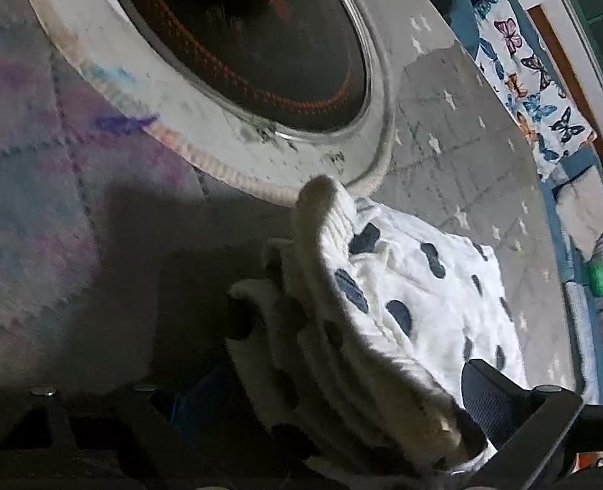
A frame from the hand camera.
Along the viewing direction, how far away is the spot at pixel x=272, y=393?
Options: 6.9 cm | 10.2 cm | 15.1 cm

15.1 cm

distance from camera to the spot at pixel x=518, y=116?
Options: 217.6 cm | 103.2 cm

217.6 cm

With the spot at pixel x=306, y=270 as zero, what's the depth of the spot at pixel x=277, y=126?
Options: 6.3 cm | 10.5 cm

10.5 cm

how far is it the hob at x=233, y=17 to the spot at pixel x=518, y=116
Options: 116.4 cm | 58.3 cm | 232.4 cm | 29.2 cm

232.4 cm

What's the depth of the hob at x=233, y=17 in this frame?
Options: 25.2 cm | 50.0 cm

25.2 cm

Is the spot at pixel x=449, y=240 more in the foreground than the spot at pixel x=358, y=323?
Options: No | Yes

No

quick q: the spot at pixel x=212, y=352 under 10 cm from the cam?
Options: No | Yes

No

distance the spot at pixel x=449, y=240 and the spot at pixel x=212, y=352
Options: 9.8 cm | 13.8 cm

13.8 cm

